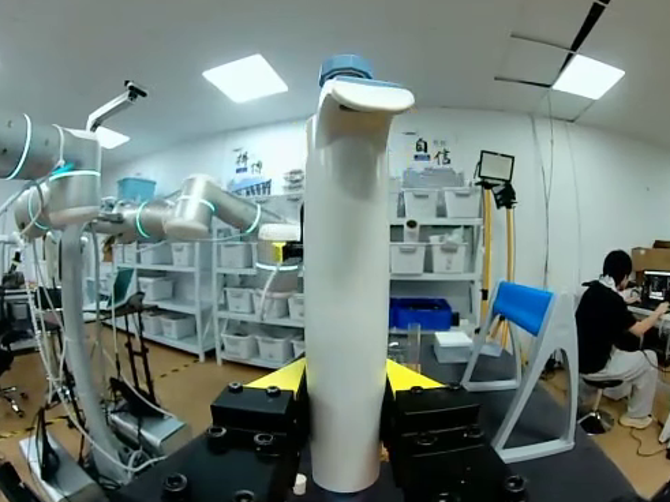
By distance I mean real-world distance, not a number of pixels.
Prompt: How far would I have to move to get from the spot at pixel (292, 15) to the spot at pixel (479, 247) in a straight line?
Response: Around 2.38 m

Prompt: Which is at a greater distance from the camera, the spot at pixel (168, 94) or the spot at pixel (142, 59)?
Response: The spot at pixel (168, 94)

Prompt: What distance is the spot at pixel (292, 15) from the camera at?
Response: Around 1.44 m

